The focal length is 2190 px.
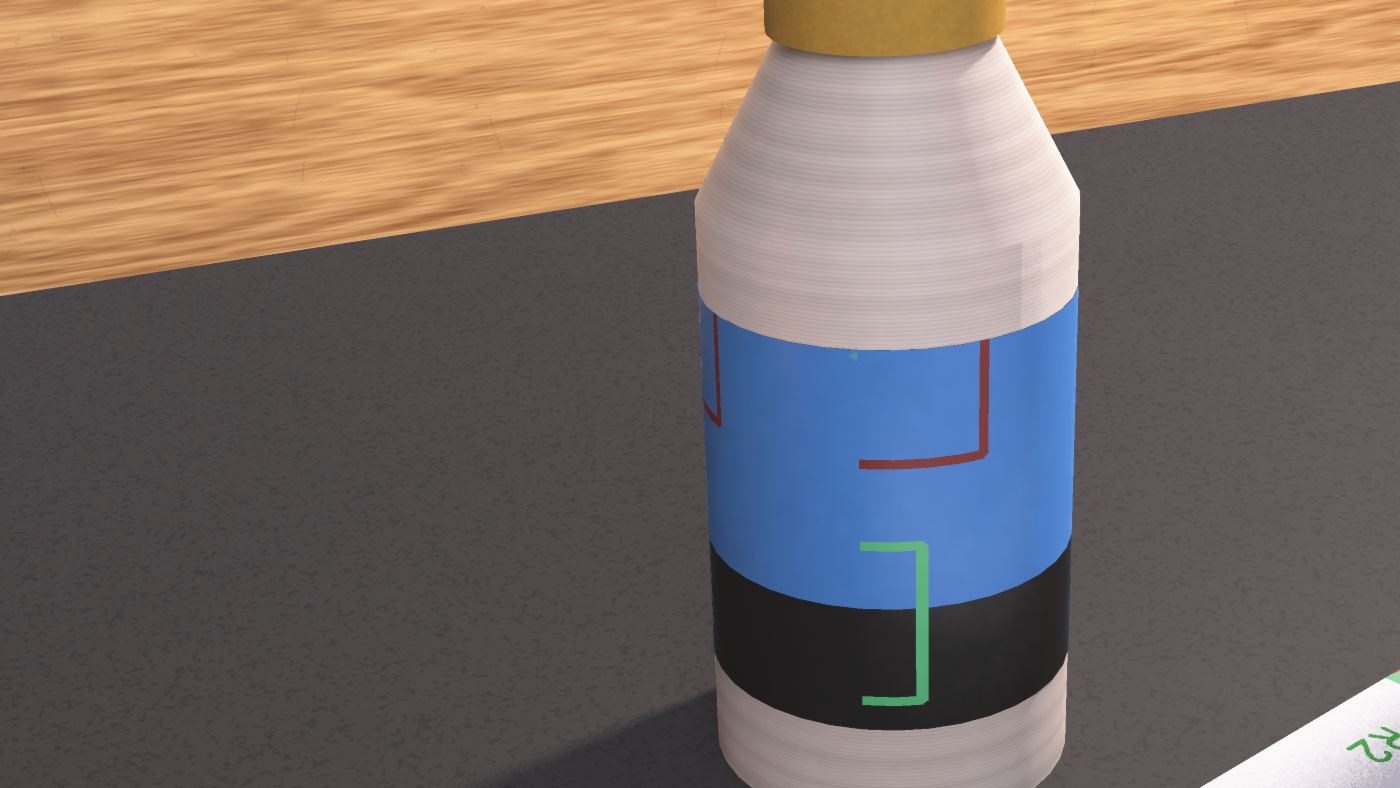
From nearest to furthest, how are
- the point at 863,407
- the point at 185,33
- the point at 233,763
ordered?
the point at 863,407 → the point at 233,763 → the point at 185,33

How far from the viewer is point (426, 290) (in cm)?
48.8

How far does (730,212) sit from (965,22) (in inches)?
1.45

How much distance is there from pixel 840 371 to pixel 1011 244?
0.084 feet

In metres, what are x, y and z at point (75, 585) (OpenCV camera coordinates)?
(-0.104, 0.032, 0.365)

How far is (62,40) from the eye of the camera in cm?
78.7

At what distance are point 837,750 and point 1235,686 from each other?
0.07m

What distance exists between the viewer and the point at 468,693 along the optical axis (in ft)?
1.07

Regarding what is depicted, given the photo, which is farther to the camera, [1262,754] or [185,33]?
[185,33]

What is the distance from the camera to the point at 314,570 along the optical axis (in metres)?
0.37

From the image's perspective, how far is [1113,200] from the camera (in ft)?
1.72

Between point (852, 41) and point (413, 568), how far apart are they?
5.63 inches

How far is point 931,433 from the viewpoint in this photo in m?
0.27

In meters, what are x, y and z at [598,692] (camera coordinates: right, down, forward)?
(-0.015, 0.044, 0.326)

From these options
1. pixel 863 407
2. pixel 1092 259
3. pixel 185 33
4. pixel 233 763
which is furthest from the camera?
pixel 185 33

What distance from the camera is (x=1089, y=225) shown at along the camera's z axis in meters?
0.51

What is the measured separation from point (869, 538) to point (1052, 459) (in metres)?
0.03

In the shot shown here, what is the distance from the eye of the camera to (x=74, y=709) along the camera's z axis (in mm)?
328

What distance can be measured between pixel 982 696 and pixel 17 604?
166 mm

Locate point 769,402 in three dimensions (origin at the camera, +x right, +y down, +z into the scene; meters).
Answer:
(0.009, 0.001, 0.274)

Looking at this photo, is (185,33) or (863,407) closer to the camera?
(863,407)

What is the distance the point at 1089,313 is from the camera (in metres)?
0.46
